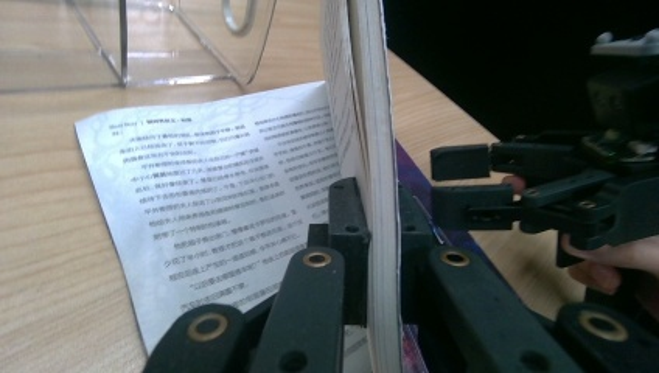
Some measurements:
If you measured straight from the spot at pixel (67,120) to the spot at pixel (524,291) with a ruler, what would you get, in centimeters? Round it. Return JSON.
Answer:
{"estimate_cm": 30}
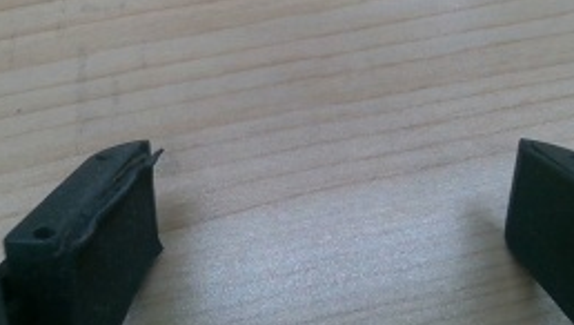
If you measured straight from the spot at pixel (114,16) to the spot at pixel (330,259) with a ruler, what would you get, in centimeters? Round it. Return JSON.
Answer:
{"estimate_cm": 9}
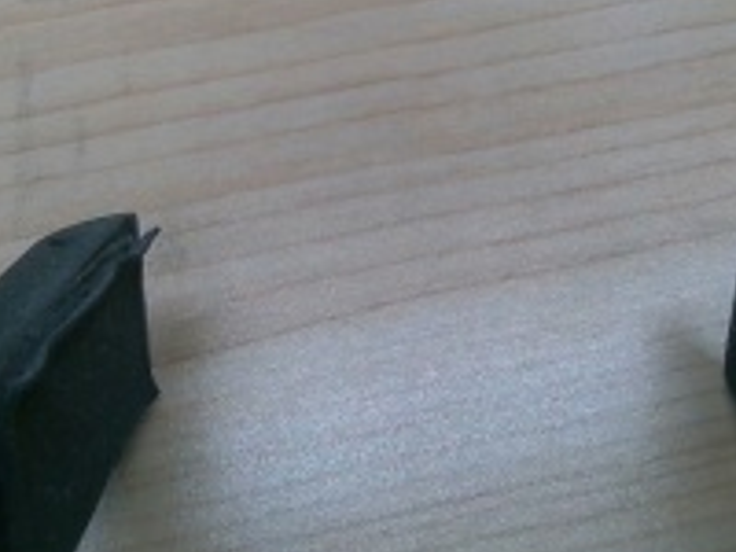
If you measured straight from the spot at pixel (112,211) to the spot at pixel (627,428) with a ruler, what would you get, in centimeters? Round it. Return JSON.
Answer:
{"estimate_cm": 8}
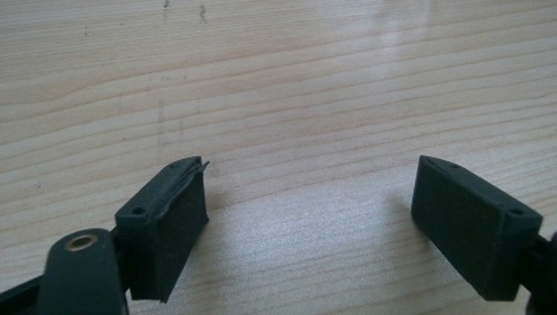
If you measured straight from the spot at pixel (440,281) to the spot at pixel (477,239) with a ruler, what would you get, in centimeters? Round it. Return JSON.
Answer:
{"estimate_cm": 4}
